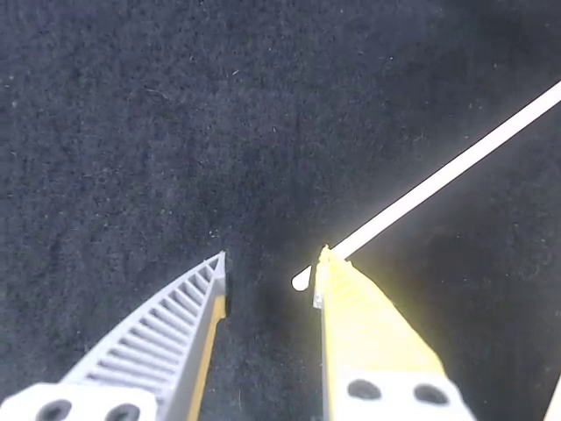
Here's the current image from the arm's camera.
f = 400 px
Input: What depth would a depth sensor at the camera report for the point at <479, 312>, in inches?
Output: 5.9
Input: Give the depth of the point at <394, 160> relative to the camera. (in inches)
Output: 6.0
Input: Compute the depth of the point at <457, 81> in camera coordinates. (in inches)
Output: 6.1
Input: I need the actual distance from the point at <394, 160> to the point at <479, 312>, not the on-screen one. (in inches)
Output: 2.5
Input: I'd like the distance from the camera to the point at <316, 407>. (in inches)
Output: 5.8
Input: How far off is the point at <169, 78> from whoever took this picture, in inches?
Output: 5.9
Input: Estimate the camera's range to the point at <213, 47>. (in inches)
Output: 6.0
